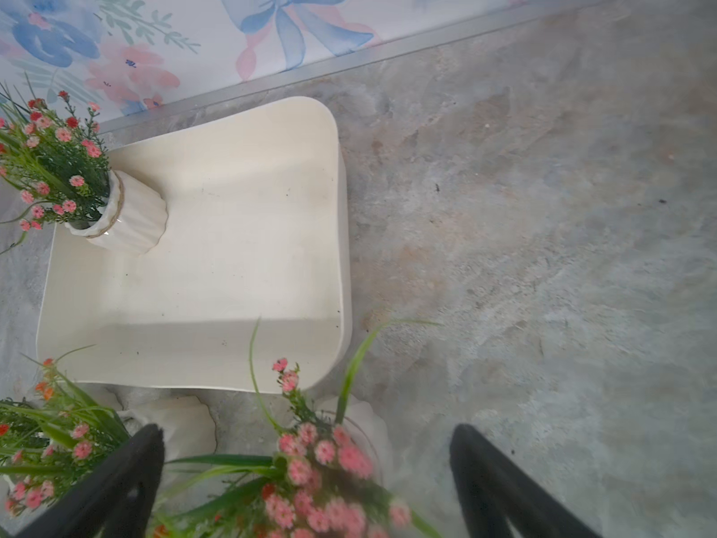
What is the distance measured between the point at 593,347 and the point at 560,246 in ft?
0.27

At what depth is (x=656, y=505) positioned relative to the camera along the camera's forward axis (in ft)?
0.83

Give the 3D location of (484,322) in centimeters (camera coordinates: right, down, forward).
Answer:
(11.1, 4.5, 29.6)

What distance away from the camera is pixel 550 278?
295 millimetres

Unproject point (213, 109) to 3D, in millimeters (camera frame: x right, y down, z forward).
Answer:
(-213, -217, 412)

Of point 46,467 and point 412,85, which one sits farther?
point 412,85

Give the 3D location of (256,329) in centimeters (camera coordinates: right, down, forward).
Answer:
(-11.5, 6.3, 32.1)

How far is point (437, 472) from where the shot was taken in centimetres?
27.7

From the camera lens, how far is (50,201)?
25.7 centimetres

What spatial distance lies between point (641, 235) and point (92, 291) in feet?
1.90

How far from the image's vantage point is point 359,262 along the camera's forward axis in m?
0.33

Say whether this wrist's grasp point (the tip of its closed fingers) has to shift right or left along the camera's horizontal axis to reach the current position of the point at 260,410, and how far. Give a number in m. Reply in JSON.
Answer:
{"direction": "left", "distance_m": 0.092}

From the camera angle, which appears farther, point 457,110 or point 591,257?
point 457,110

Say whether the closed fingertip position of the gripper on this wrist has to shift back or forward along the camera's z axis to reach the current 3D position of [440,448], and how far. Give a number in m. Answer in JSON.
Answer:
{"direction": "forward", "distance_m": 0.186}

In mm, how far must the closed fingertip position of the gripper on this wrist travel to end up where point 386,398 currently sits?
215

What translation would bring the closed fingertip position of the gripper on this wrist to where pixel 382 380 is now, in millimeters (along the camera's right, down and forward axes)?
(35, 50, 205)

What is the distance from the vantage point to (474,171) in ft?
1.07

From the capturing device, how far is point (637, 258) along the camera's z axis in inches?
11.35

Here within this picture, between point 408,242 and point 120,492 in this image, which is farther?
point 408,242

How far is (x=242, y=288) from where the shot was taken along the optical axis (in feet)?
1.10

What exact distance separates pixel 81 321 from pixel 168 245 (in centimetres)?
13.3

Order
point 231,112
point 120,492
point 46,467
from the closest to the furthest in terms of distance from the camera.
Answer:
1. point 120,492
2. point 46,467
3. point 231,112

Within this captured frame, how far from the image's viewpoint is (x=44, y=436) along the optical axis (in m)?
0.21

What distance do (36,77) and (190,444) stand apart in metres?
0.49

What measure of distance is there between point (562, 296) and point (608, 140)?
141 millimetres

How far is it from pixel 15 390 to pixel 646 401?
0.73 metres

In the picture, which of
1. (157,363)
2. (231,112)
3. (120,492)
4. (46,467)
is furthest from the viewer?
(231,112)
